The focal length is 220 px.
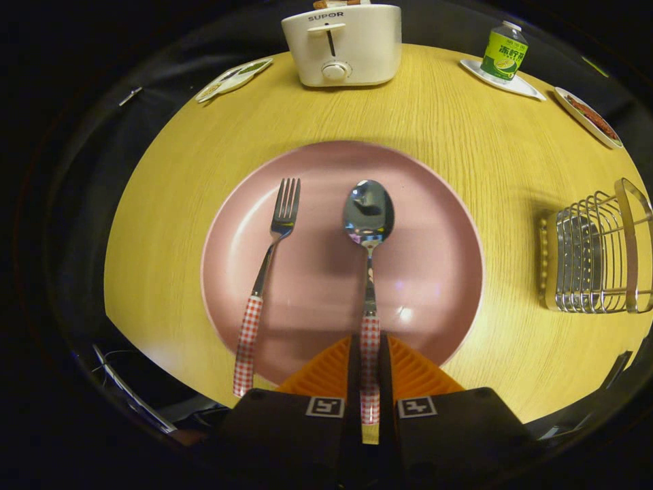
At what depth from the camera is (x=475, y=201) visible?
0.15m

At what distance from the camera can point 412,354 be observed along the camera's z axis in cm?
10.3

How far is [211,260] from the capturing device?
0.17m

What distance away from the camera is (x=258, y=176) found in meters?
0.18

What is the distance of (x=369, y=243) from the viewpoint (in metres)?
0.16

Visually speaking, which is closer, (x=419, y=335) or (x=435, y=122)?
(x=419, y=335)

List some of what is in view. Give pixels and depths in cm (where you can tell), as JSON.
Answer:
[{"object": "flat dish", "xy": [232, 78]}, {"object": "fork", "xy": [266, 265], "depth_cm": 17.1}, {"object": "spoon", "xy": [369, 224], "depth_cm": 16.5}, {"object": "pink plate", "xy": [428, 224], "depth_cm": 15.3}, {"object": "green bottle", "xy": [504, 51]}, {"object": "wire cutlery holder", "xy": [602, 252]}]

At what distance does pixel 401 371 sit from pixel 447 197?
133 millimetres

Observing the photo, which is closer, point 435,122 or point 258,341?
point 258,341

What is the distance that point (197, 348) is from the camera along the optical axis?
0.18 m

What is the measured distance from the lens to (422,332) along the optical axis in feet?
0.44

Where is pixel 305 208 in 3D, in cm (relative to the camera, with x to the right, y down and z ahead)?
(-1.8, -3.4, 18.3)

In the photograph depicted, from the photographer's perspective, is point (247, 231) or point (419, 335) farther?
point (247, 231)

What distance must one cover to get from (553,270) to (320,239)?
0.20m

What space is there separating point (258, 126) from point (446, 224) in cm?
25.7

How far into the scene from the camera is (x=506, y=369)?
0.11m

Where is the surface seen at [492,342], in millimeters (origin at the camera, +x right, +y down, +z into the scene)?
(126, 89, 122)

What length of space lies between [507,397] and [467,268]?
0.15 meters
